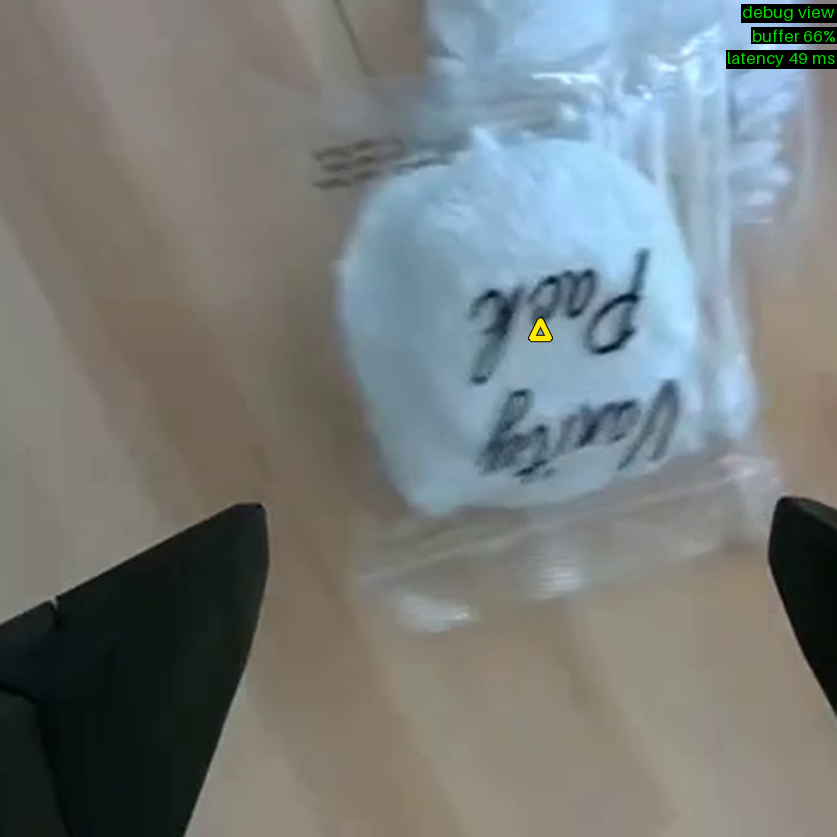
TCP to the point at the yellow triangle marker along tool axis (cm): 4.6
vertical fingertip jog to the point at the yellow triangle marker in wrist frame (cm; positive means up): +2.0
